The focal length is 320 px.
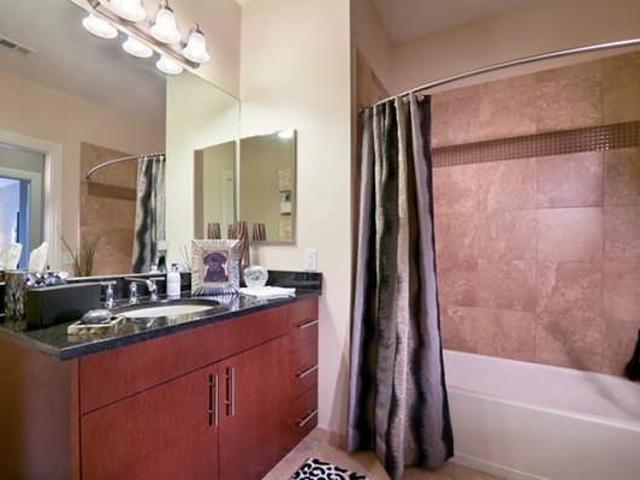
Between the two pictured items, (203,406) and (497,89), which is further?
(497,89)

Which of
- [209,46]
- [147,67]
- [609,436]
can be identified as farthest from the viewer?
[209,46]

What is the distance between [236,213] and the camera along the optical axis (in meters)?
2.20

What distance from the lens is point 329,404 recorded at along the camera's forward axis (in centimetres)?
191

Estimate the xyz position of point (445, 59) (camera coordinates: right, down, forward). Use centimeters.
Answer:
(99, -144, 260)

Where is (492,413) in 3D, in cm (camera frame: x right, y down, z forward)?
(85, 86, 163)

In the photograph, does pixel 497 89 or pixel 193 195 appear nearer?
pixel 193 195

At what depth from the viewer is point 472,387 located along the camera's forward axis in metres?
2.09

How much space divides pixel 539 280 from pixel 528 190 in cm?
62

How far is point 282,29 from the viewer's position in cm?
208

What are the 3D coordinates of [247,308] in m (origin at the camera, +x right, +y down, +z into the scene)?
(-0.32, 0.29, 1.36)

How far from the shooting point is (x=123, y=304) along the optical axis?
1.42 m

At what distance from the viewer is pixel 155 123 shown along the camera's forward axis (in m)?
1.70

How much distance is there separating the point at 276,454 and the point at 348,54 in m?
2.19

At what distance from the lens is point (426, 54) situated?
2.66 metres

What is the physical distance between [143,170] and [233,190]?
2.10 ft

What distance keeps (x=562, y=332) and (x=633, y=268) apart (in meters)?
0.55

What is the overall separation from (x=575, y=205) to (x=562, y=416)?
1.35m

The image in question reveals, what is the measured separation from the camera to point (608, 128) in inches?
82.2

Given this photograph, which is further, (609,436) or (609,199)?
(609,199)

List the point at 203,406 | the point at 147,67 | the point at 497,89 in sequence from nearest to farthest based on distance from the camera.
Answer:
1. the point at 203,406
2. the point at 147,67
3. the point at 497,89

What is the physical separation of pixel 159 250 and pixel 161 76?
98 centimetres

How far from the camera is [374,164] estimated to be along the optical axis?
1.79 meters
